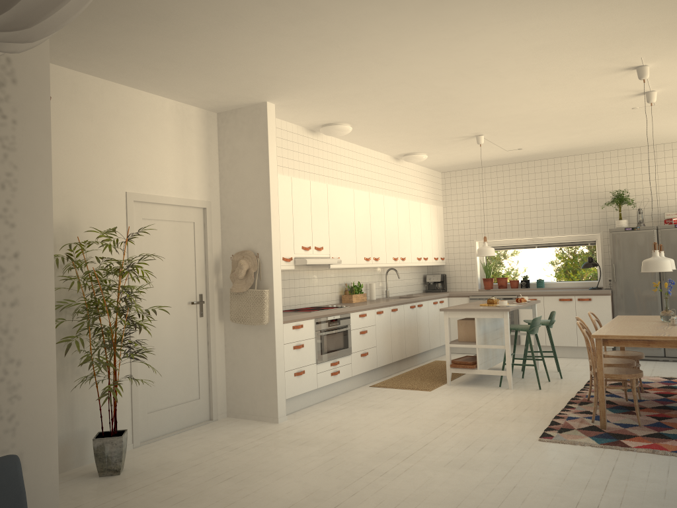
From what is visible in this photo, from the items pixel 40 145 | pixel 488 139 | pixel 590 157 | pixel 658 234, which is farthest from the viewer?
pixel 590 157

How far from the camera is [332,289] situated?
7.25m

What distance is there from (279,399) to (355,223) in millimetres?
2630

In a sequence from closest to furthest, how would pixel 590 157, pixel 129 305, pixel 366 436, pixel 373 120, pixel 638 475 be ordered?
pixel 638 475 < pixel 129 305 < pixel 366 436 < pixel 373 120 < pixel 590 157

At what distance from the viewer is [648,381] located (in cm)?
635

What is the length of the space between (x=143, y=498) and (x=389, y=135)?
4740mm

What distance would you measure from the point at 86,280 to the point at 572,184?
716 cm

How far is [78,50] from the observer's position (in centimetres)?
399

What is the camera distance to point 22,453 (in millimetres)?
2126

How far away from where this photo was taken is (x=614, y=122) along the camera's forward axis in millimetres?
6694

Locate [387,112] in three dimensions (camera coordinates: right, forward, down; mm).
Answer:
(487, 5881, -1373)

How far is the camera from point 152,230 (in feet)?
16.2

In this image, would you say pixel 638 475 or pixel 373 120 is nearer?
pixel 638 475

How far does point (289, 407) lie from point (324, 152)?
2846 mm

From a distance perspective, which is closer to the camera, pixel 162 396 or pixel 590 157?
pixel 162 396

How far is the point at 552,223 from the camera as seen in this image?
8.78 metres

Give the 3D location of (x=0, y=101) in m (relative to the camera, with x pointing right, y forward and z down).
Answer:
(-1.23, 2.13, -0.54)

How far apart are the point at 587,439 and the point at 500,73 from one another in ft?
9.64

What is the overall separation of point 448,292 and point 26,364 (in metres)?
7.62

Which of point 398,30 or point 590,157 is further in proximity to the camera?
point 590,157

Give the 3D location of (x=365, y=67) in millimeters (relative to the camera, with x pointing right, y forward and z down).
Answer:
(208, 4555, -1412)

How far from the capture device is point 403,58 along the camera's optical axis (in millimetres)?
4388

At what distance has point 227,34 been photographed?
3.82 m
